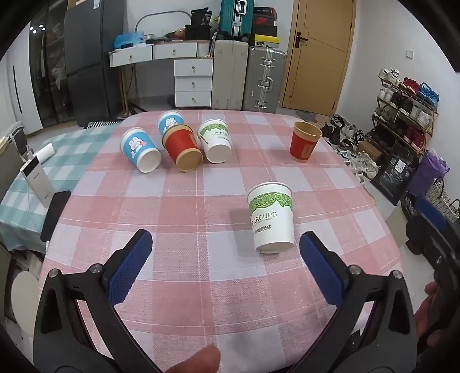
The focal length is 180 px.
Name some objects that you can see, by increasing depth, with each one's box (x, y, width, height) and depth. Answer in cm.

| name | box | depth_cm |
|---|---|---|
| white green paper cup | [248, 182, 47, 72] | 22.4 |
| blue paper cup | [120, 127, 41, 46] | 31.8 |
| red brown paper cup | [162, 125, 41, 47] | 33.7 |
| white green paper cup | [198, 119, 34, 45] | 36.1 |
| red brown paper cup | [290, 121, 32, 41] | 36.3 |
| blue paper cup | [157, 111, 27, 26] | 39.8 |
| silver suitcase | [211, 40, 38, 70] | 129.8 |
| silver suitcase | [243, 46, 42, 67] | 137.3 |

